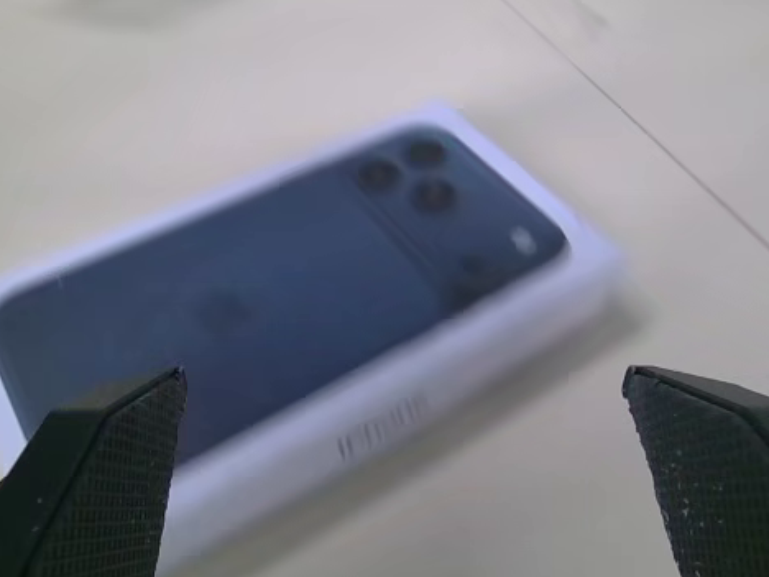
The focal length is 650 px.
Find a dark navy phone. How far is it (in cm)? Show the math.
Position in the image: (360, 214)
Edges: (17, 412), (522, 197)
Span in the image = sqrt((522 - 17)^2 + (412 - 197)^2) = 549 px
Actual span ≈ 15.8 cm
Distance = focal length * actual span / span in the image = 650 * 15.8 / 549 = 18.7 cm
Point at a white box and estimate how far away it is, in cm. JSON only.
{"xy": [363, 415], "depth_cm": 16.6}
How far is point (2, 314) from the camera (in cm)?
17.5
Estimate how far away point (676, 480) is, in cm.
8.9
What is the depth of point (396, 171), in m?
0.21
